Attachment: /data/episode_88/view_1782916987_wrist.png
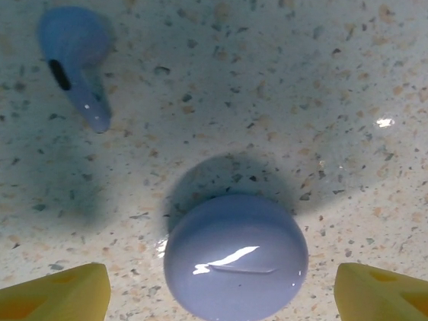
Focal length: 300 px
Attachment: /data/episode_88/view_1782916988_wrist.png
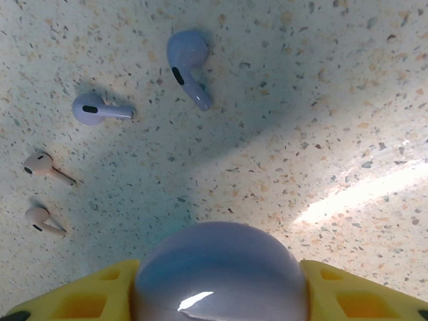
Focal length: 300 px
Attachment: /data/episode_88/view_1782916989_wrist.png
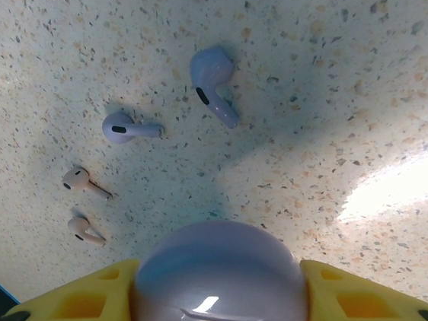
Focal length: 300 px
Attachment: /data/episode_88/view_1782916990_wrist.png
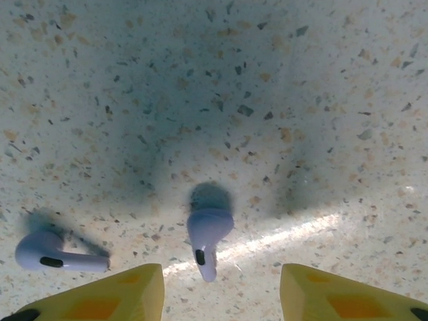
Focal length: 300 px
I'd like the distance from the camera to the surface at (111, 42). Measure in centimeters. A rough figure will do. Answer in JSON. {"estimate_cm": 9}
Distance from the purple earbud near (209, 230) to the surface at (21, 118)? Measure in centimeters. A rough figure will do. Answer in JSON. {"estimate_cm": 7}
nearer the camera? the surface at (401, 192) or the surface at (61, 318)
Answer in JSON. {"estimate": "surface at (61, 318)"}
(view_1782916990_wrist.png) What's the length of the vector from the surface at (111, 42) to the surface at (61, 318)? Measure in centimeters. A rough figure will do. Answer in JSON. {"estimate_cm": 8}
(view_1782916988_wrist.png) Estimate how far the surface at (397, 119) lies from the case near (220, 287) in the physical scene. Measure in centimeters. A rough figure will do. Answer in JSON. {"estimate_cm": 9}
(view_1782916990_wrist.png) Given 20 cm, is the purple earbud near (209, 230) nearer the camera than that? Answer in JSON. {"estimate": true}
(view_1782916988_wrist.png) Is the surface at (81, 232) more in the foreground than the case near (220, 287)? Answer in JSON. {"estimate": false}
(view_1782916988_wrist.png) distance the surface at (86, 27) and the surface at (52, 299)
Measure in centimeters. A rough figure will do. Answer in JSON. {"estimate_cm": 12}
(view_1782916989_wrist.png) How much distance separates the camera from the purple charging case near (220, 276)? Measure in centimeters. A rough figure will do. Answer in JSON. {"estimate_cm": 7}
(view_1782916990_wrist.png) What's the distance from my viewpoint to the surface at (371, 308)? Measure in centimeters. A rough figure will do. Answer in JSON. {"estimate_cm": 7}
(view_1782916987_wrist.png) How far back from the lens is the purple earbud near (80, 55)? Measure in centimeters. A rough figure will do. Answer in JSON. {"estimate_cm": 8}
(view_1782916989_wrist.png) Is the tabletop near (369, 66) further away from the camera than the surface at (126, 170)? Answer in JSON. {"estimate": false}
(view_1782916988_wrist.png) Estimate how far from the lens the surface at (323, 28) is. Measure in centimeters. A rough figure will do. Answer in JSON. {"estimate_cm": 11}
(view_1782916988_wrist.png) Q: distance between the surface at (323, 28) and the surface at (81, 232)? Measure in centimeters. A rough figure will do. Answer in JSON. {"estimate_cm": 21}
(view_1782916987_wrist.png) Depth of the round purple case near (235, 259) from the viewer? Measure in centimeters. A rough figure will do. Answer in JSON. {"estimate_cm": 9}
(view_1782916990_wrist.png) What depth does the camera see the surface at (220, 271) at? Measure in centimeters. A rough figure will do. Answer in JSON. {"estimate_cm": 12}
